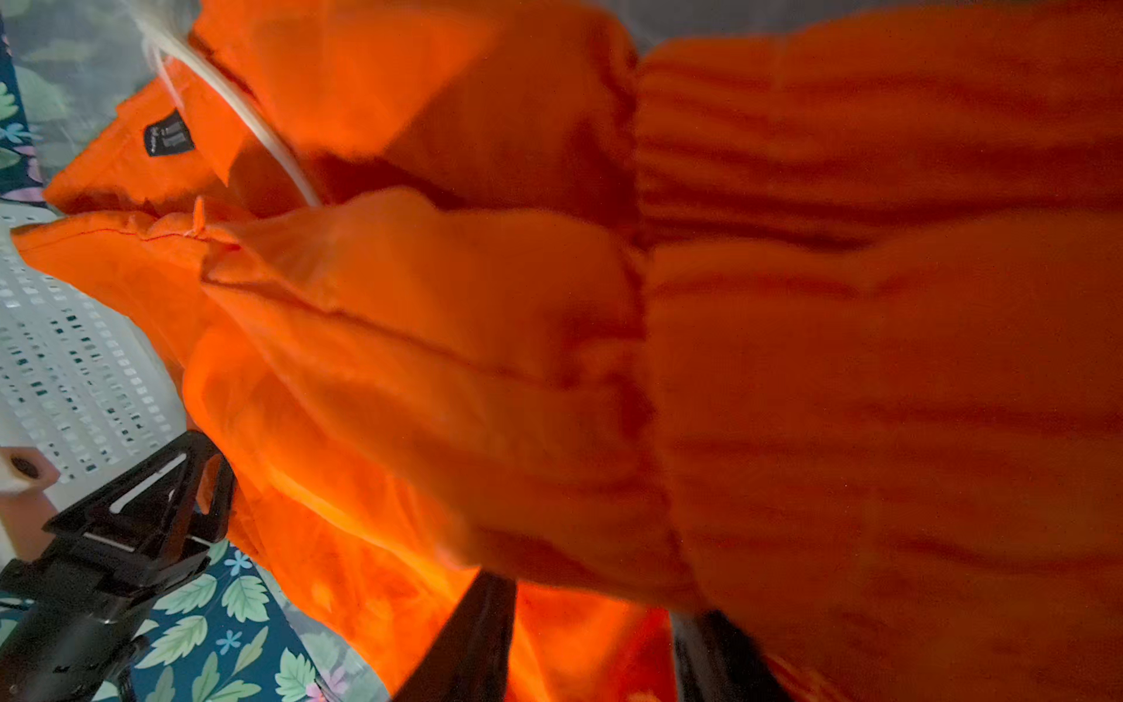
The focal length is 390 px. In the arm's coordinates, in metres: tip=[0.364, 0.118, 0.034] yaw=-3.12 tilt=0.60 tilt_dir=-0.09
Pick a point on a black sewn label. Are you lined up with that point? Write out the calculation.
Black sewn label: pixel (165, 135)
Spot straight below the gripper: (580, 563)
Error right in the image ≈ -0.263 m
Error up in the image ≈ 0.094 m
Image right, in the arm's axes = (cos(yaw), sin(yaw)) = (cos(-3.12), sin(-3.12)) = (-1.000, -0.022)
Image up, in the arm's axes = (-sin(yaw), cos(yaw)) = (0.022, -1.000)
Move = error right × image right + error up × image up = -0.263 × (-1.000, -0.022) + 0.094 × (0.022, -1.000) = (0.265, -0.088) m
New position = tip + move = (0.364, 0.118) + (0.265, -0.088) = (0.629, 0.030) m
Distance to move = √(0.265² + (-0.088)²) = 0.279 m
Lined up (within 0.02 m)? 0.279 ≥ 0.02, so no
